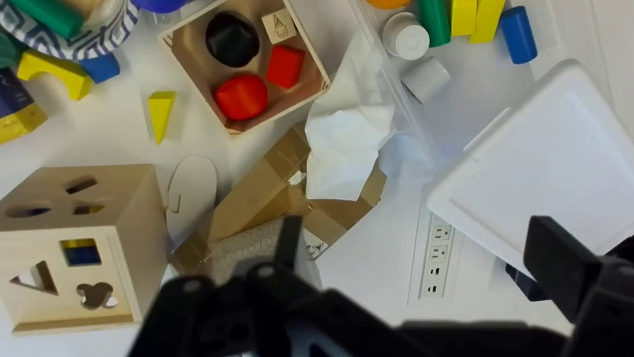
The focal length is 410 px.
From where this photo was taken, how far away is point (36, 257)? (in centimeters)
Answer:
around 42.2 centimeters
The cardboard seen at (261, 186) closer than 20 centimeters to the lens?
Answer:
no
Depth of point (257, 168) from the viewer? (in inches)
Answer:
around 20.7 inches
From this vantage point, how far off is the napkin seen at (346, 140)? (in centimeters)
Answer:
around 47.8 centimeters
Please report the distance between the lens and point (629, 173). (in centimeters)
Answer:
around 48.7 centimeters
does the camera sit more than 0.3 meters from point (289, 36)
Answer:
yes
